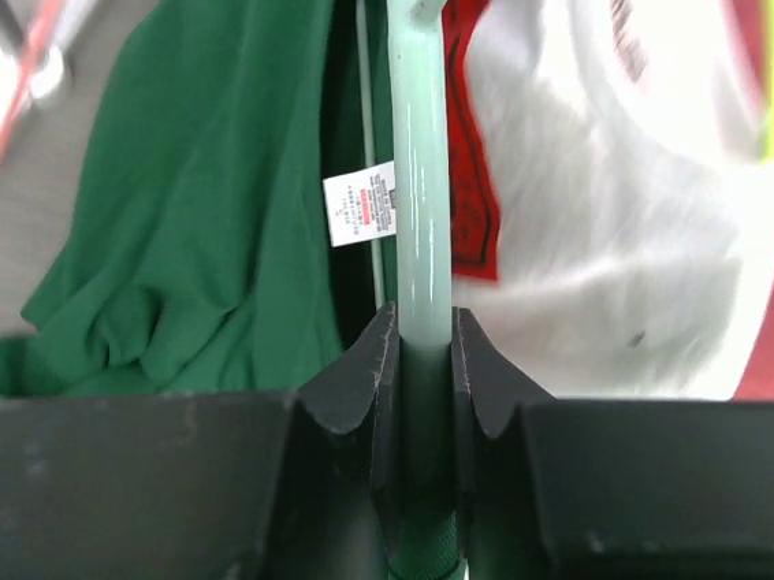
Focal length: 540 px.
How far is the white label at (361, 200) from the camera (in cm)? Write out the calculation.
Actual size ≈ 2.3 cm
Edge pixels: (356, 172), (369, 239)
Apparent size = √((369 - 356)² + (239 - 172)²) = 68 px
Distance = focal length × actual size / apparent size = 540 × 2.3 / 68 = 18.3 cm
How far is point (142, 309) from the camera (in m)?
0.361
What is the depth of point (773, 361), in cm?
29.4
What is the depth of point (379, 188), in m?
0.180
